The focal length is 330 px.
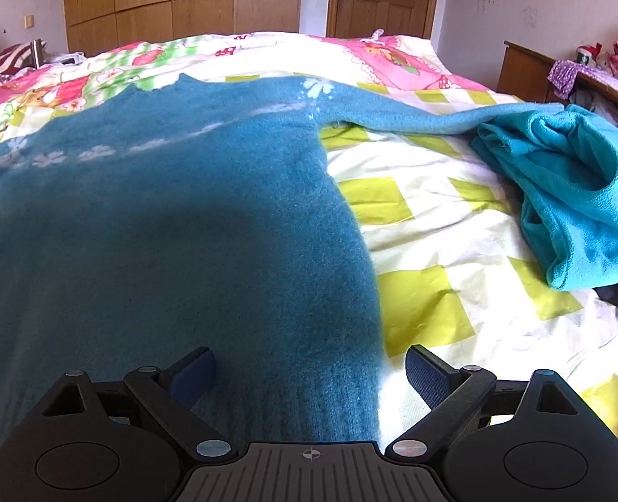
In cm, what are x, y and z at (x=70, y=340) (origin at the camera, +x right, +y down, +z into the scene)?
(-13.3, 4.7, 14.7)

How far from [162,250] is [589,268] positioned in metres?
0.287

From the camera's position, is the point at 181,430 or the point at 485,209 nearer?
the point at 181,430

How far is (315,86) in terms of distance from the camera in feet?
1.270

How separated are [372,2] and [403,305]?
2.836 m

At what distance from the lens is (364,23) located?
7.353 ft

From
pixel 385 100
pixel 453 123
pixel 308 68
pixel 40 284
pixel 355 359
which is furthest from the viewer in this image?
pixel 308 68

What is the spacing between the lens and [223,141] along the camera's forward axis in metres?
0.289

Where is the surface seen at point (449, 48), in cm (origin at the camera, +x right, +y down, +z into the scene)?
(112.9, -167.4, 219.7)

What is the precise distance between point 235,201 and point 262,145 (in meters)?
0.083

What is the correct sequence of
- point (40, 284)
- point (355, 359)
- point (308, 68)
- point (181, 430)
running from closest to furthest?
point (181, 430)
point (355, 359)
point (40, 284)
point (308, 68)

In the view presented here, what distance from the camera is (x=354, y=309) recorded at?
0.521 ft

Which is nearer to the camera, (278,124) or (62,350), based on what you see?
(62,350)

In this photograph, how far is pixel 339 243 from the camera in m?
0.196

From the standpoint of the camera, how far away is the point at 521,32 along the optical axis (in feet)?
4.498

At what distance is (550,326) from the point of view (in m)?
0.169

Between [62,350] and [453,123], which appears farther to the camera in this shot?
[453,123]

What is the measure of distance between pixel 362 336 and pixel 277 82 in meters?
0.373

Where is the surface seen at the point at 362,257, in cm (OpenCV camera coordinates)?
(3.0, 0.3, 18.6)

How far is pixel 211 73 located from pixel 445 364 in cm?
55.8

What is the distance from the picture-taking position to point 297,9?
1.747m

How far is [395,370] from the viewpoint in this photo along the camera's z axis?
15.3 centimetres

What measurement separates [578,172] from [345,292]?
22.2cm
